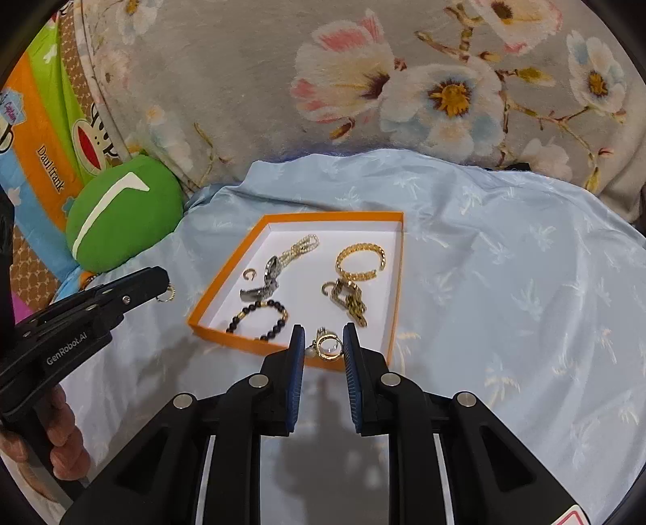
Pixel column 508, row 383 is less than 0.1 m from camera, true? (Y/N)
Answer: N.
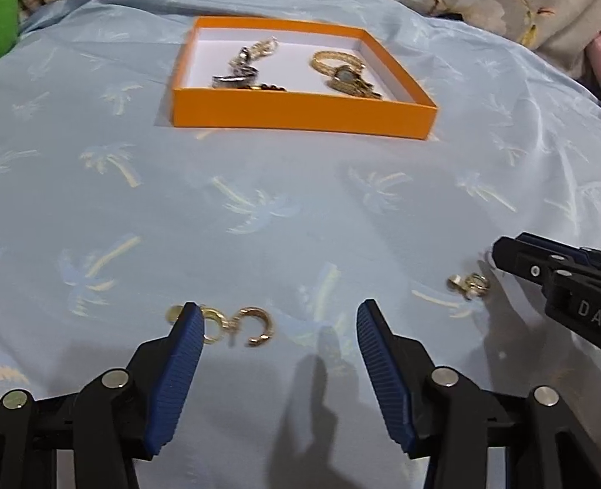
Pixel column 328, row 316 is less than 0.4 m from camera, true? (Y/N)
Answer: Y.
